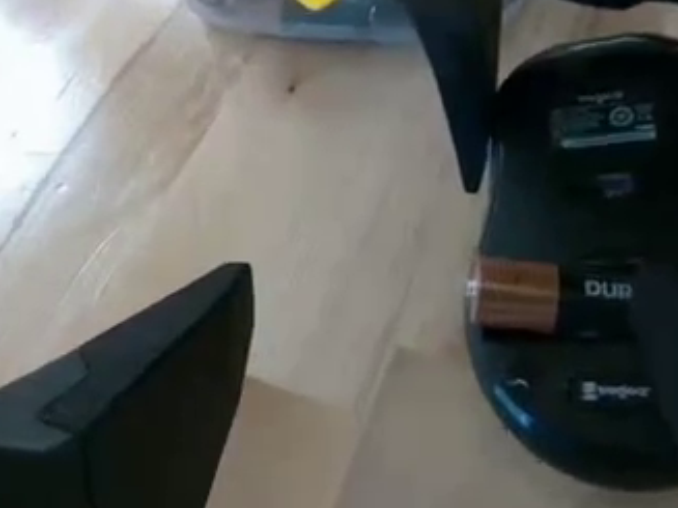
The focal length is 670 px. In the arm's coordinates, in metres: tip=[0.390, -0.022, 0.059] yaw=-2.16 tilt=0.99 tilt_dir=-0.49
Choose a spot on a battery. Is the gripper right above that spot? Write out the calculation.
Battery: at (556, 301)
Where the gripper would land: (462, 412)
Offset right in the image: about 0.021 m
Offset up in the image: about 0.009 m
Image right, in the arm's axes = (cos(yaw), sin(yaw)) = (cos(-2.16), sin(-2.16)) = (-0.556, -0.831)
Image up, in the arm's axes = (-sin(yaw), cos(yaw)) = (0.831, -0.556)
Move = offset right * image right + offset up * image up = 0.021 * (-0.556, -0.831) + 0.009 * (0.831, -0.556) = (-0.004, -0.022) m
Goal = tip + move = (0.390, -0.022) + (-0.004, -0.022) = (0.386, -0.044) m
Distance to move = sqrt((-0.004)^2 + (-0.022)^2) = 0.022 m
Lined up (within 0.02 m)? 0.022 >= 0.02, so no
